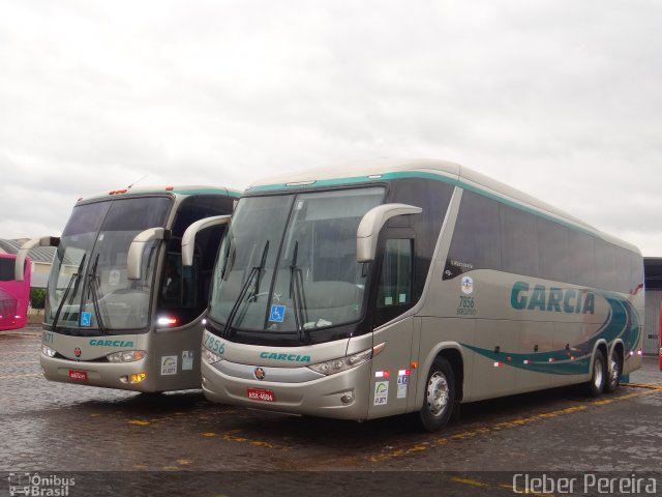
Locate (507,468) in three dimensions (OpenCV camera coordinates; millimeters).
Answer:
(1833, 2284, 7492)

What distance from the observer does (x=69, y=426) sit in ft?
29.7

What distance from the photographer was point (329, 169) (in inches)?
363

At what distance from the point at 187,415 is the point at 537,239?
6601mm

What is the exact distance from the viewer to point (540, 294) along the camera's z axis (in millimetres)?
12625

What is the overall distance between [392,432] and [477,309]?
86.5 inches

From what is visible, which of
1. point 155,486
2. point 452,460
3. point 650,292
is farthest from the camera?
point 650,292

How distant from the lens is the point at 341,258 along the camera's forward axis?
27.2 feet

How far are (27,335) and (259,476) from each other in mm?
25446

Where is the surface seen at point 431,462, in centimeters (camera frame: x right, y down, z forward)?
(107, 226, 763)

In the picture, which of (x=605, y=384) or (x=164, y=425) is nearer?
(x=164, y=425)

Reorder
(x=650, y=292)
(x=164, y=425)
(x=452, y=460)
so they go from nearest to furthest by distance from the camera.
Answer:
(x=452, y=460) → (x=164, y=425) → (x=650, y=292)

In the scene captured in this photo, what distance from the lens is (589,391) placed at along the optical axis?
609 inches

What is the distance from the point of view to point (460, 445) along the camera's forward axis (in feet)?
28.4

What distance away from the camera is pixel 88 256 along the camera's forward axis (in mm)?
10484

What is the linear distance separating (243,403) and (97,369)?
8.71 ft

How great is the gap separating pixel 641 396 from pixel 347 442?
9.80 metres

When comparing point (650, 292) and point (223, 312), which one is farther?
point (650, 292)

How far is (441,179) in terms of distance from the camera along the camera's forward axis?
31.0 feet

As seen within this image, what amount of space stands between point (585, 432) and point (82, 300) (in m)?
7.42

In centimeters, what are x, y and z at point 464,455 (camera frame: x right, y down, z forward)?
(150, 231, 809)

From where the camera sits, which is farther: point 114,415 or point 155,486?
point 114,415

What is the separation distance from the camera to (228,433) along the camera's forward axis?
354 inches
